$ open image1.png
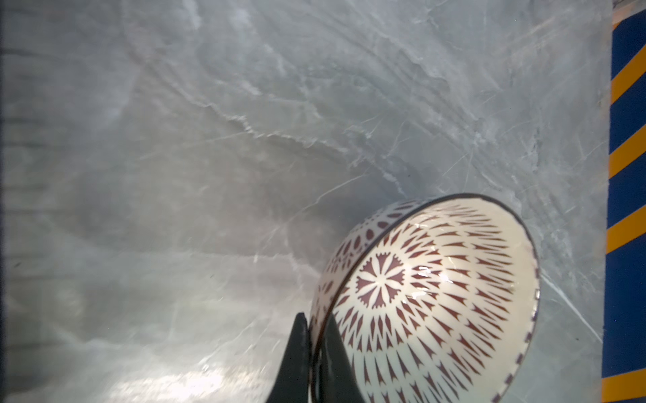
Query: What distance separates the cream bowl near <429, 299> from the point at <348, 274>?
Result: 9.1 centimeters
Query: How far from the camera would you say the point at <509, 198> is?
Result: 19.6 centimeters
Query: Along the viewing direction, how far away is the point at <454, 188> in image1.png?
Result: 18.4 centimeters
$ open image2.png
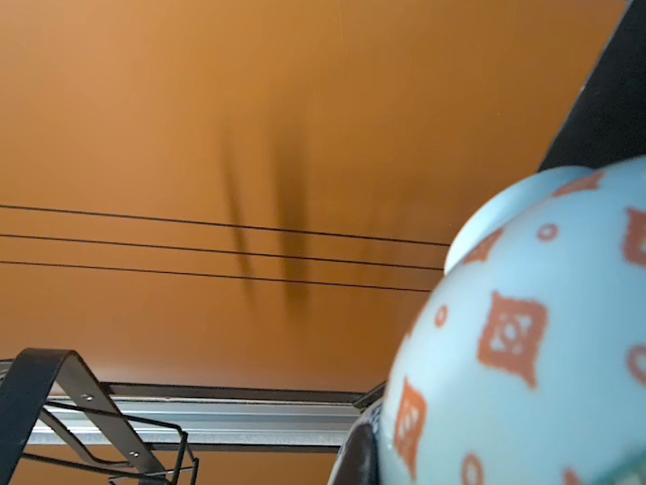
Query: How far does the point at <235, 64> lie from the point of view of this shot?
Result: 23.6 centimeters
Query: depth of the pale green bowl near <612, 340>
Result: 5.2 centimeters
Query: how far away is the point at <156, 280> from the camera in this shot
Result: 42.5 centimeters
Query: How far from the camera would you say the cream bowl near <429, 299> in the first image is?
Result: 13.5 centimeters
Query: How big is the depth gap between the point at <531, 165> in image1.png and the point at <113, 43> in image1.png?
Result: 6.4 centimeters
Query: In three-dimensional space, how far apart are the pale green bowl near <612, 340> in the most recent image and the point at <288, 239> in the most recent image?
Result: 31.5 centimeters
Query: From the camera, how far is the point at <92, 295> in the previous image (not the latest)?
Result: 13.5 centimeters
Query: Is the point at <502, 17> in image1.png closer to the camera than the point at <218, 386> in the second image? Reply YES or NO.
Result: YES
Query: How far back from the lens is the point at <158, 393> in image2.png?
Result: 66.8 centimeters
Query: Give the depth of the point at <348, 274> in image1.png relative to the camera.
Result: 7.3 centimeters
